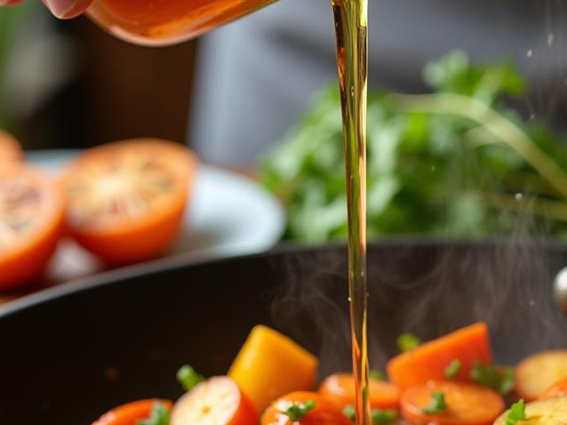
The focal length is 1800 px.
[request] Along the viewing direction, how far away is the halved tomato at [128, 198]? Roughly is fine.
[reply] 0.81 m
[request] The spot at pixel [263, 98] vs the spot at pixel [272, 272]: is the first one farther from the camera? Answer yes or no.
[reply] Yes
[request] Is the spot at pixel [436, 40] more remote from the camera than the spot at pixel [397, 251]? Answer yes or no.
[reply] Yes
